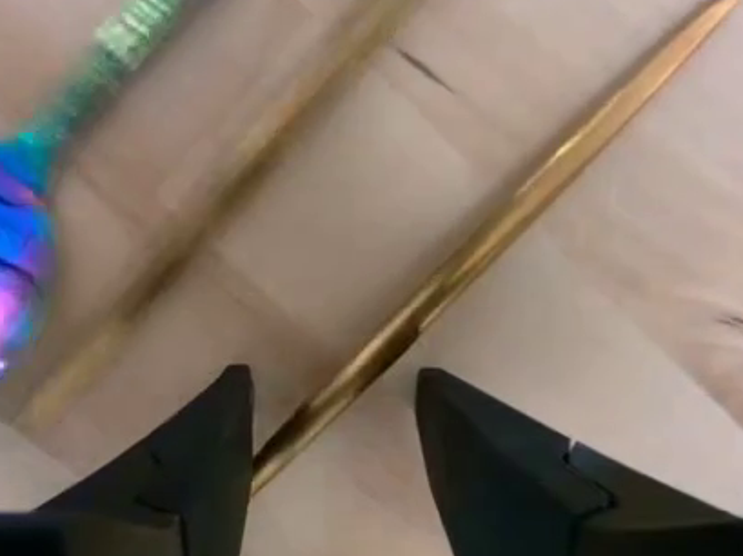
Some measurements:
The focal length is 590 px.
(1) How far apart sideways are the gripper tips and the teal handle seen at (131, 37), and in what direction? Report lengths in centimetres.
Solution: left: 3.4
